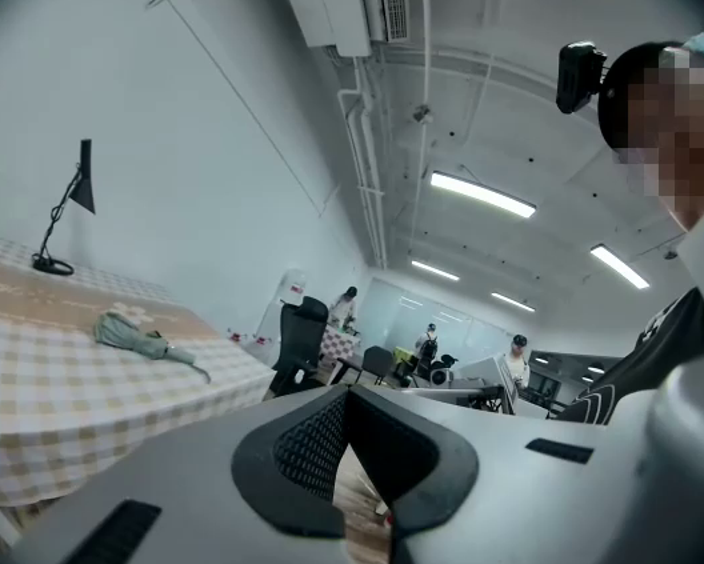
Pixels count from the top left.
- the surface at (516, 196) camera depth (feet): 7.9
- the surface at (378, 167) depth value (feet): 8.1
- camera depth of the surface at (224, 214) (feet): 4.4
